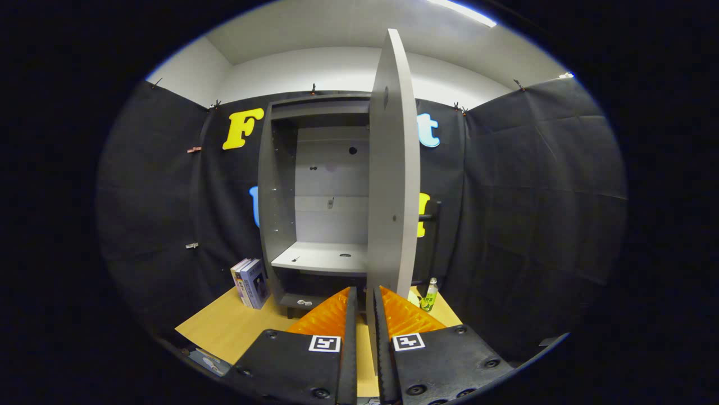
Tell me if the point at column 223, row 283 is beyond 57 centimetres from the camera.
yes
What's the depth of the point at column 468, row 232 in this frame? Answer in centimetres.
98.3 centimetres
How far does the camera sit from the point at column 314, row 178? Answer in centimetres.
78.8 centimetres
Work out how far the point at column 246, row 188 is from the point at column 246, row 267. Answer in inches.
19.9 inches
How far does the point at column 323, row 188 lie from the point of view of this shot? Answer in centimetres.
79.6 centimetres
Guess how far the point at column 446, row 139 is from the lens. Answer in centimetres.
97.5 centimetres
